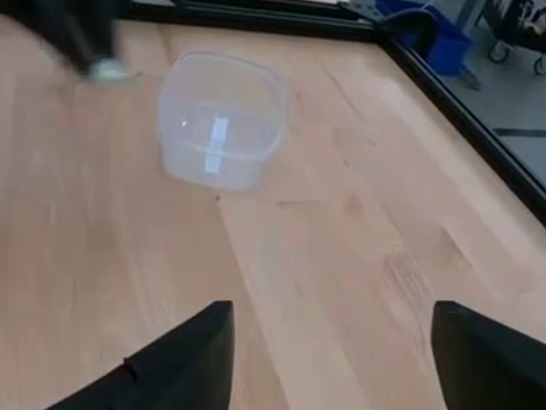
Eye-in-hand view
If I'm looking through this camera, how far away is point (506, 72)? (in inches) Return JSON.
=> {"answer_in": 120.4}
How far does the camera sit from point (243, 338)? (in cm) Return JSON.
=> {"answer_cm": 30.0}
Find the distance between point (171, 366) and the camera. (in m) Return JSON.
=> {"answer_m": 0.072}
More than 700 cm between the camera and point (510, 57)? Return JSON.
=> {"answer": false}
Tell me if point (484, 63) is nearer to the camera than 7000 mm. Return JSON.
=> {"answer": true}
